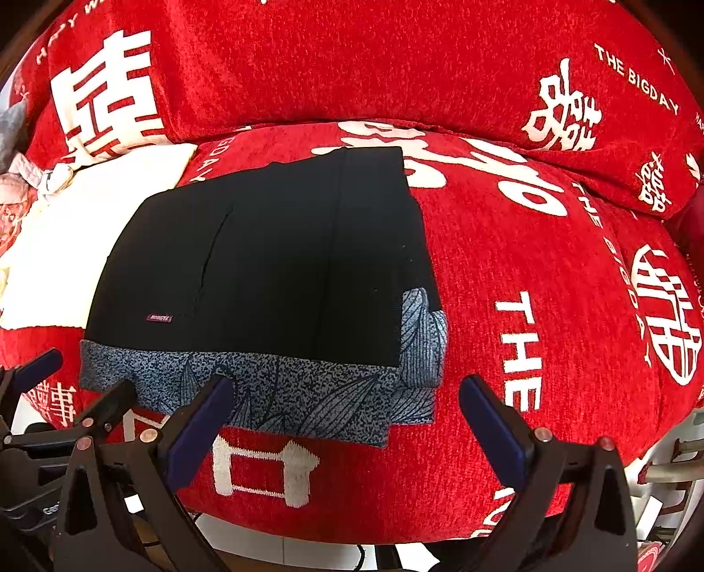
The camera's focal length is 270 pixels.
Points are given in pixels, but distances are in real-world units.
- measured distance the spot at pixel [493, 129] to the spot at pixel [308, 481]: 50.4 cm
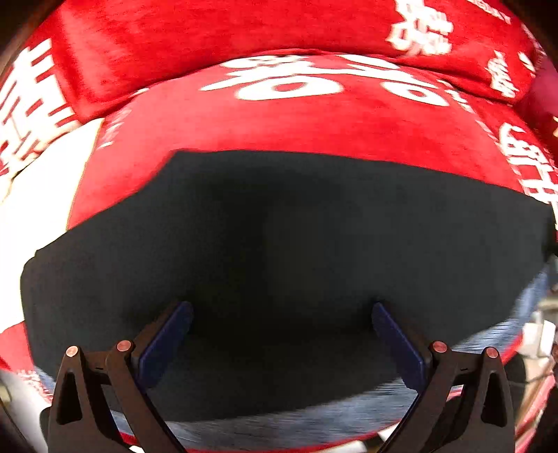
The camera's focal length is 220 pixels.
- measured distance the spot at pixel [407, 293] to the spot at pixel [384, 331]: 3.2 cm
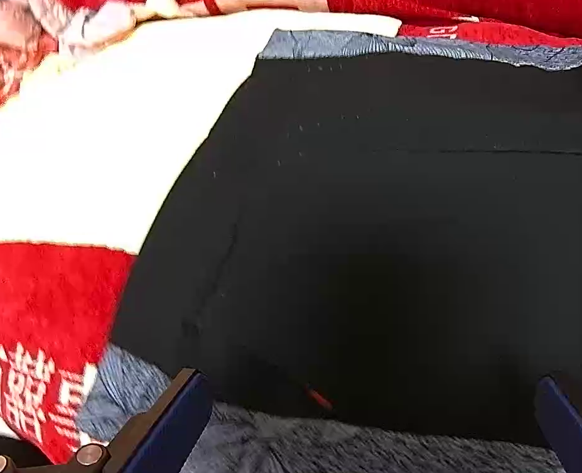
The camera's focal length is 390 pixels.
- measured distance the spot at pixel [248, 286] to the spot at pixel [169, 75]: 28.5 cm
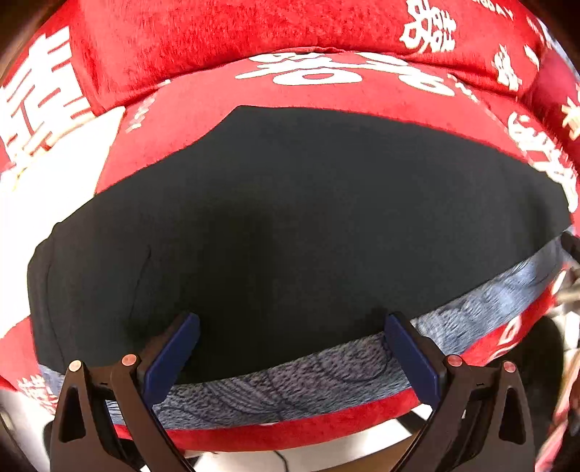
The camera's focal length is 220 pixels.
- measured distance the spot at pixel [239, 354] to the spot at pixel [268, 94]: 24.8 cm
